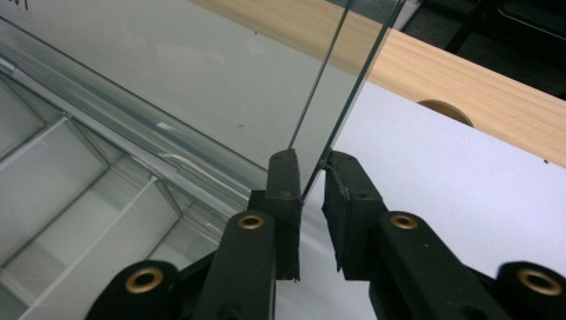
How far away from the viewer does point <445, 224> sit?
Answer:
About 15.2 centimeters from the camera.
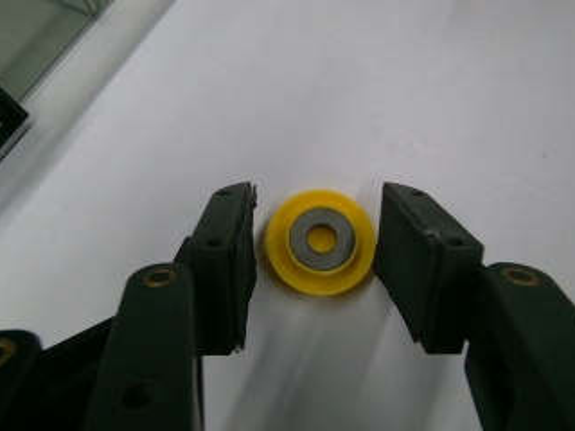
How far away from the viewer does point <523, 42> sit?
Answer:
About 13.9 centimeters from the camera.
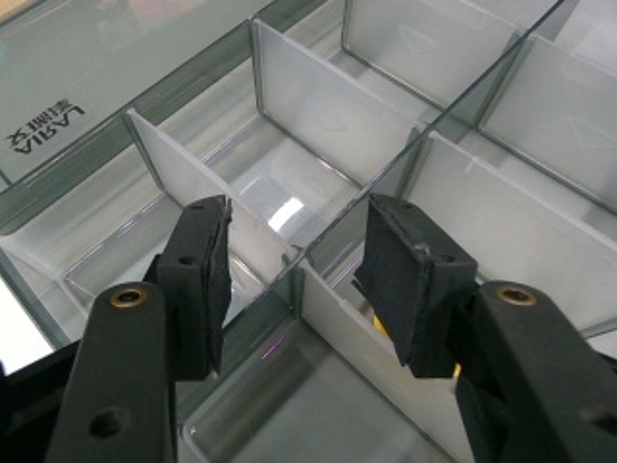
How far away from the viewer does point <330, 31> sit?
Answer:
About 18.2 centimeters from the camera.
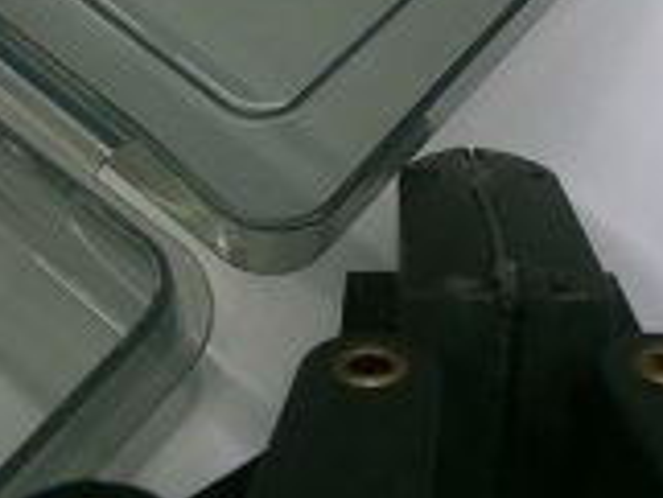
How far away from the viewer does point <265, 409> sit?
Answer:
About 10.7 centimeters from the camera.
